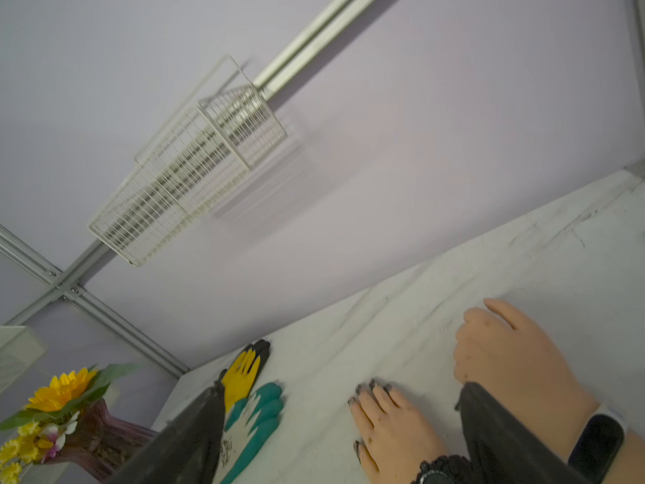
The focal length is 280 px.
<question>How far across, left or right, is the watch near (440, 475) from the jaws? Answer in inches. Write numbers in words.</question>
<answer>Right three inches.</answer>
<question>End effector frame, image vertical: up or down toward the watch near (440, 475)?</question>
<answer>Down.</answer>
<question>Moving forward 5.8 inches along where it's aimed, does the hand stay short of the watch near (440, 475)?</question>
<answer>Nope.</answer>
